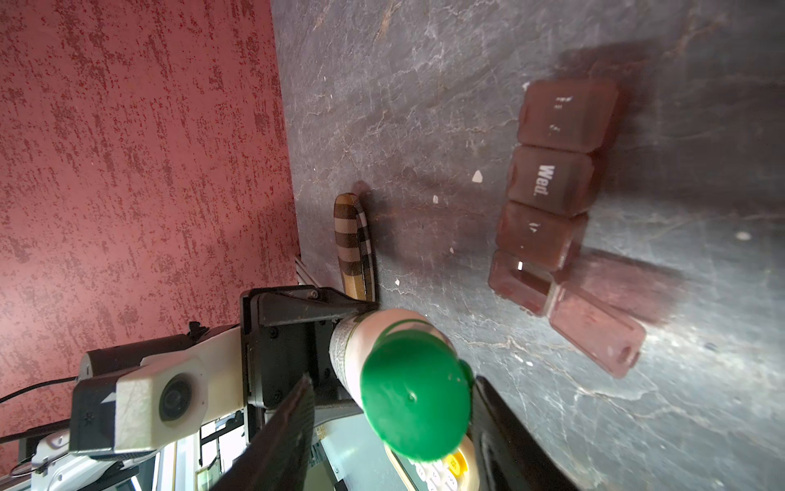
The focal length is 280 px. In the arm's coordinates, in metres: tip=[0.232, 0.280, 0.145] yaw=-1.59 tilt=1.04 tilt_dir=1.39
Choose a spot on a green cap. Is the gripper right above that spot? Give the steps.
Green cap: at (415, 389)
Going straight down, the gripper lands at: (558, 303)
Offset right in the image ~ 0.014 m, ignoring height (the point only appears left of the landing spot because of the viewpoint)
Offset up in the image ~ 0.013 m, ignoring height (the point only appears below the landing spot because of the viewpoint)
Image right, in the arm's axes = (cos(yaw), sin(yaw)) = (cos(-1.59), sin(-1.59)) = (-0.019, -1.000)
Image up, in the arm's axes = (-sin(yaw), cos(yaw)) = (1.000, -0.019)
Move = offset right * image right + offset up * image up = 0.014 * (-0.019, -1.000) + 0.013 * (1.000, -0.019) = (0.013, -0.014) m
Goal = tip + move = (0.232, 0.280) + (0.013, -0.014) = (0.245, 0.266) m
Length of the move = sqrt(0.013**2 + (-0.014)**2) = 0.019 m
Lined up (within 0.02 m)? 0.019 < 0.02, so yes
